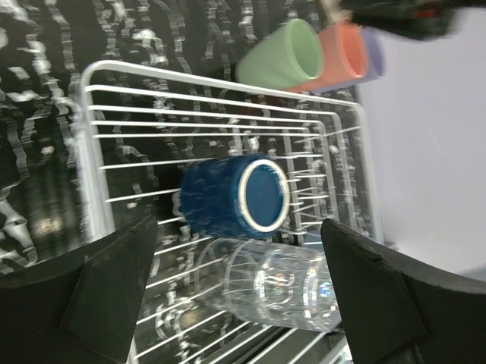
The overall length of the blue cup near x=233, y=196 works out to 11.3cm.
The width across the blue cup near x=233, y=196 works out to 7.5cm.
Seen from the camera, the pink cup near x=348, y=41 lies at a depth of 45.2cm.
